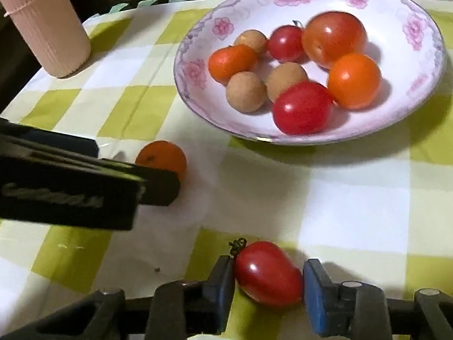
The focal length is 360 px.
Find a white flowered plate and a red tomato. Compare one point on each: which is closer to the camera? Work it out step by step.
White flowered plate: at (403, 37), depth ≈ 23.5 cm
Red tomato: at (267, 275), depth ≈ 13.7 cm
Compare the depths: 13.7 < 23.5
Closer to the camera: red tomato
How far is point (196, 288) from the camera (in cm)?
10.6
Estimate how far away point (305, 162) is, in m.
0.21
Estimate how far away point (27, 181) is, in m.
0.09
